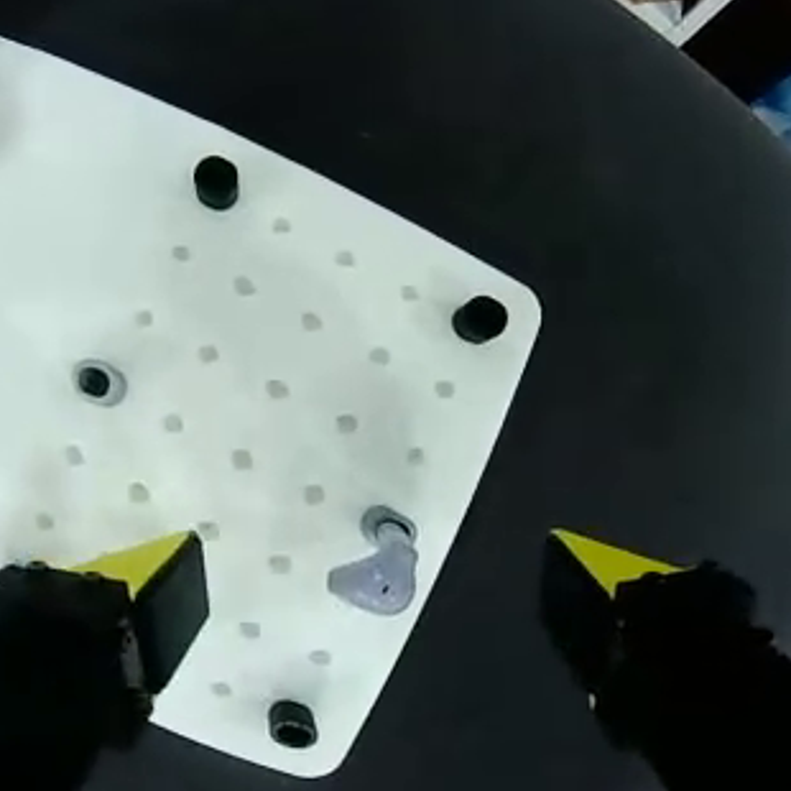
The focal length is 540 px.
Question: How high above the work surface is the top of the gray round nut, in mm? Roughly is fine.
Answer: Its top is 15 mm up.

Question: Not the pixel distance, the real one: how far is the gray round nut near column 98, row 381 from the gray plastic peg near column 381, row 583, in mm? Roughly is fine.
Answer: About 80 mm apart.

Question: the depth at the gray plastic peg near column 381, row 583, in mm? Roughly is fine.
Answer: I'd say 103 mm.

